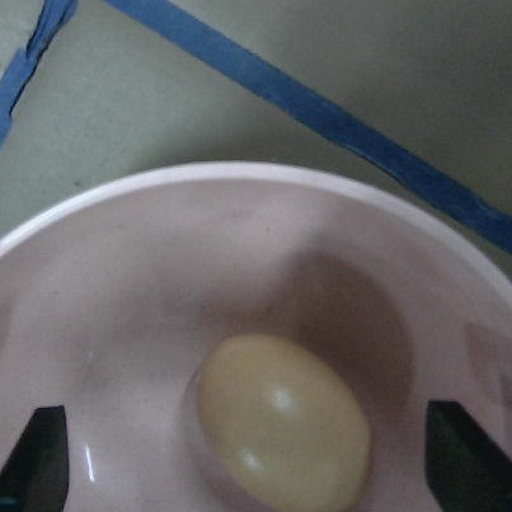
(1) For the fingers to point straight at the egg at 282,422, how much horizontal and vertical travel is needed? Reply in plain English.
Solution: Move 1.1 cm to the right and 0.1 cm down to align with the egg at 282,422.
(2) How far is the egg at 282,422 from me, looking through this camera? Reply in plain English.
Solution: About 16.1 cm.
